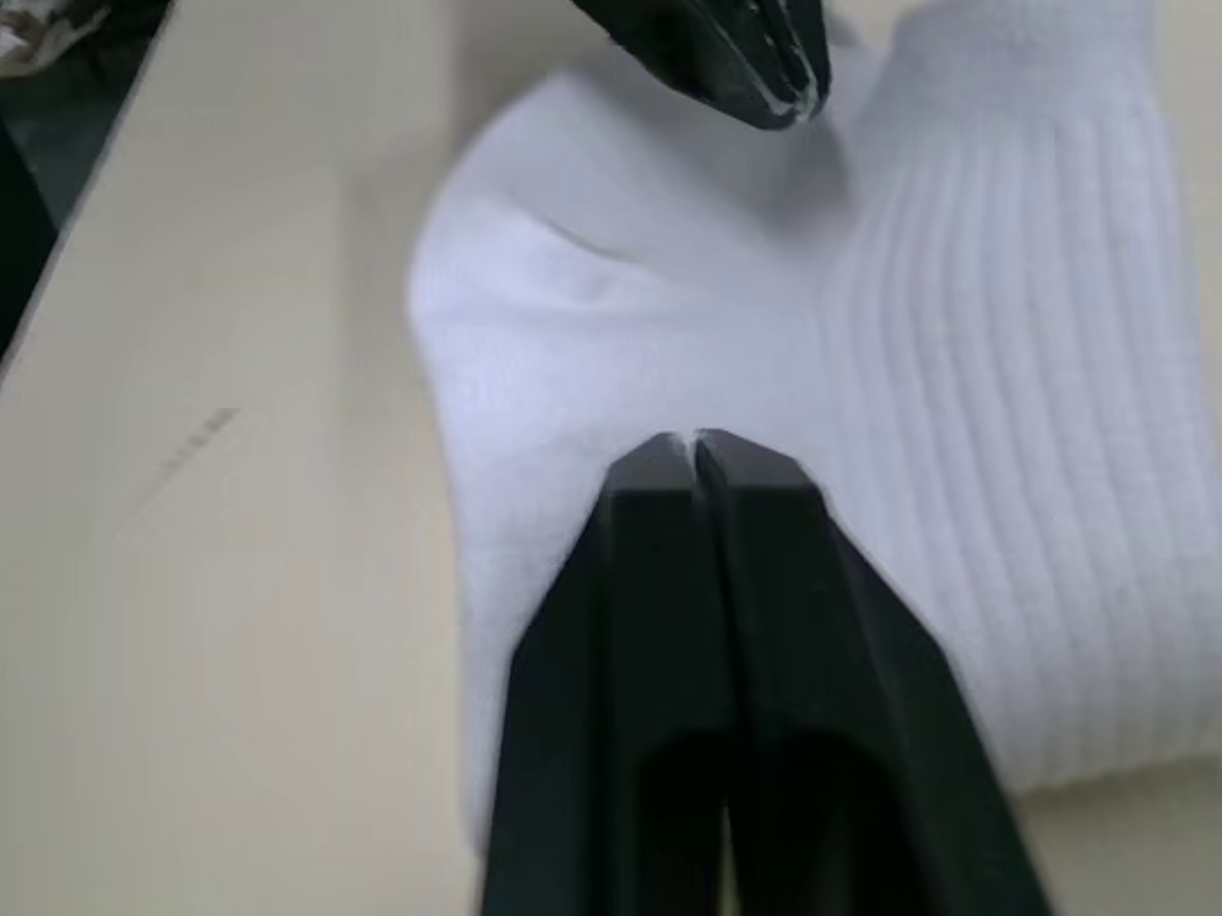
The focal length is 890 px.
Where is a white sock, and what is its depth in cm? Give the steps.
Location: (923, 291)
Edge pixels: (452, 471), (1196, 344)
Size in pixels = √((1196 − 452)² + (471 − 344)²) = 755 px
Real size ≈ 8.9 cm
Depth = focal length × real size ÷ size in pixels = 890 × 8.9 ÷ 755 = 10.5 cm
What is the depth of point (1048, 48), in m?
0.122
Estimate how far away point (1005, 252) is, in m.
0.109
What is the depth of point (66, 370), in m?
0.157
